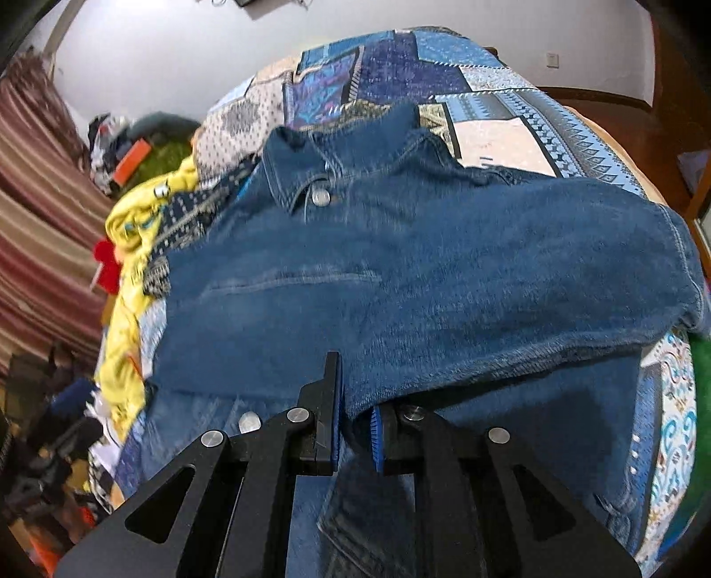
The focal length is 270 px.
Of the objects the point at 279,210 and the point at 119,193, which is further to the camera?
the point at 119,193

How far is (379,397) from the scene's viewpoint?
0.087m

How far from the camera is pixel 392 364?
0.330 ft

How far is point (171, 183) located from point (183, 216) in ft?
0.530

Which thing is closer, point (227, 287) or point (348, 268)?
point (348, 268)

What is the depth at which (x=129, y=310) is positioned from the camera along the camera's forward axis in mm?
421

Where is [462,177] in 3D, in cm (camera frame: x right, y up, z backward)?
(10.2, 10.3, -21.2)

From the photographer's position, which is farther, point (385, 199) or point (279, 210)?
point (279, 210)

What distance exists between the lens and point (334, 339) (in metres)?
0.164

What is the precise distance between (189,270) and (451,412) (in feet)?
1.149

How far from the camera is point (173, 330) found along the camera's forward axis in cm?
27.3

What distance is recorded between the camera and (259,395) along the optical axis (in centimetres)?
16.4

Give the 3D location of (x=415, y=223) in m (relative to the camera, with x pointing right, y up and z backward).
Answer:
(0.052, 0.053, -0.199)

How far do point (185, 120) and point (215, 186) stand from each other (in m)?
1.331

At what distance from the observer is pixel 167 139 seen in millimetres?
1228

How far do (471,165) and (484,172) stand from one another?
31 millimetres

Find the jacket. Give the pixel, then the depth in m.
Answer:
[311,214], 0.247 m

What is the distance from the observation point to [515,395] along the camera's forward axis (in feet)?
0.340
